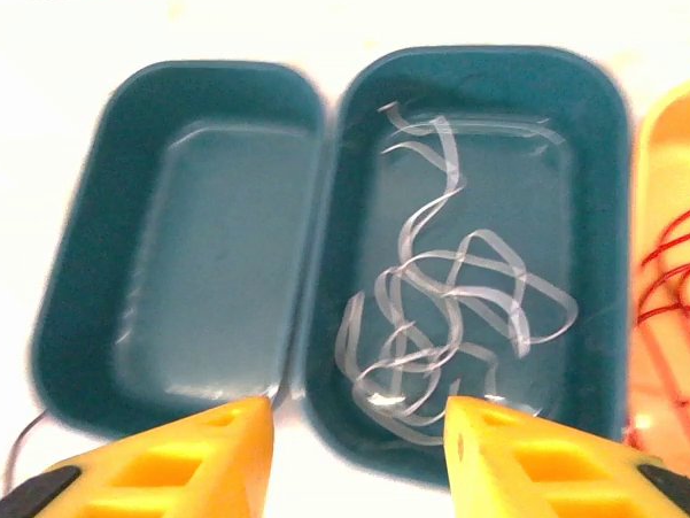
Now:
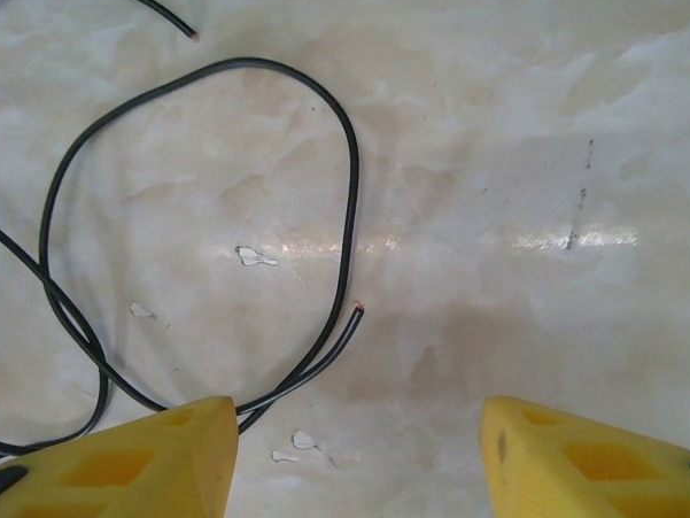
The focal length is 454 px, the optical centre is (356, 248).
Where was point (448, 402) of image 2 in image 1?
out of view
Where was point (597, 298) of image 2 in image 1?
out of view
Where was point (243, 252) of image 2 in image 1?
out of view
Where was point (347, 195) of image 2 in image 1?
out of view
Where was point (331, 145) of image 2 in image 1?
out of view
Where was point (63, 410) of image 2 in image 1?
out of view
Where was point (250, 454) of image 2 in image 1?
out of view
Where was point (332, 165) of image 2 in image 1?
out of view
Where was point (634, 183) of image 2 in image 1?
out of view
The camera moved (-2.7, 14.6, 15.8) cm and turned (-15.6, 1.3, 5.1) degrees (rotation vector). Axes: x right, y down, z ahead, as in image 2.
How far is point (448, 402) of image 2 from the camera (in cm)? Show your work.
Same point in image 1: out of view, so can't triangulate
Depth by eye ≈ 16.1 cm
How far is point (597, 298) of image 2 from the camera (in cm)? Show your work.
Same point in image 1: out of view, so can't triangulate
Depth by eye ≈ 15.1 cm
